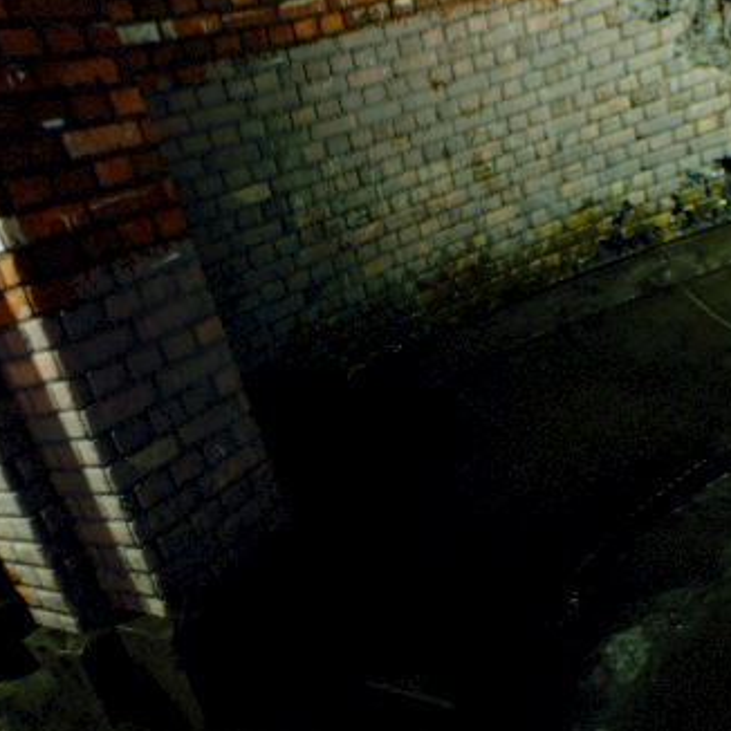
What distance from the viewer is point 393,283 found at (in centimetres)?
416

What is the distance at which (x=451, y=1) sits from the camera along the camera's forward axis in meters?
4.26

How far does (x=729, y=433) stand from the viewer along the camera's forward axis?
134 inches

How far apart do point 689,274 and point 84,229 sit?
3.96 m

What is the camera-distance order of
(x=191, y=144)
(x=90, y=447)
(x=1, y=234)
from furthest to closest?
(x=191, y=144), (x=90, y=447), (x=1, y=234)

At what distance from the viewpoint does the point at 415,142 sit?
423cm

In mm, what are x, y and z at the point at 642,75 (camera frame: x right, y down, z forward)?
(1565, -1648, 4727)

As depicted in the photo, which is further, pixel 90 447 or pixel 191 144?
pixel 191 144

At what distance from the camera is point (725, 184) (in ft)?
16.1

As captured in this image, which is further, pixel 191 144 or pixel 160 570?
pixel 191 144

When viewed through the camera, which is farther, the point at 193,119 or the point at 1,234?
the point at 193,119

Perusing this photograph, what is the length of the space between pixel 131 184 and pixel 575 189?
318cm

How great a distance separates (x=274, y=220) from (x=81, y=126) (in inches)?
60.5

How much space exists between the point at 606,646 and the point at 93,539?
175cm

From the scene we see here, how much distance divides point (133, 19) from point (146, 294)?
1.51 m

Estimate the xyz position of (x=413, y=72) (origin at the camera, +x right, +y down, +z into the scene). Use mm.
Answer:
(214, -1538, 4188)

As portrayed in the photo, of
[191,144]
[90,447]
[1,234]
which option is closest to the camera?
[1,234]

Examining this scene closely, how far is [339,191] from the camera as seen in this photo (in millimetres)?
3925

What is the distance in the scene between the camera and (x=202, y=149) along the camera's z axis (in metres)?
3.35

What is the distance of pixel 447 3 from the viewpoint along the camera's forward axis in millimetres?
4246

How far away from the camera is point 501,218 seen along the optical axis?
455 cm

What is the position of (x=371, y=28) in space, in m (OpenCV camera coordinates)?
(-0.02, -1.71, 4.02)

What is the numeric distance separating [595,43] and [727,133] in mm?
996
